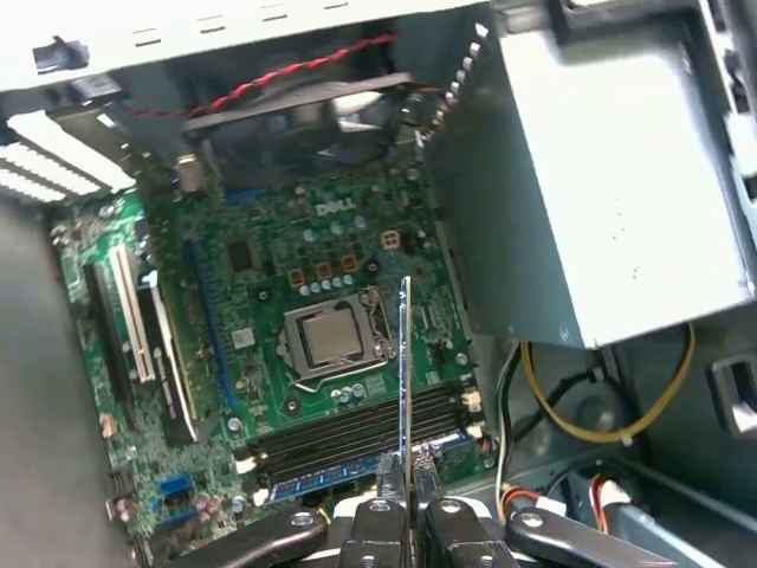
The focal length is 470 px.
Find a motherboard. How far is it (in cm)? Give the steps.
Position in the image: (234, 310)
Edge pixels: (89, 378), (451, 282)
Span in the image = √((451 − 89)² + (378 − 282)²) = 375 px
Physical span ≈ 24.6 cm
Distance = focal length × physical span ÷ span in the image = 470 × 24.6 ÷ 375 = 30.8 cm
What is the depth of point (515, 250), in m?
0.228
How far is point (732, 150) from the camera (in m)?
0.188
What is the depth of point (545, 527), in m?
0.096
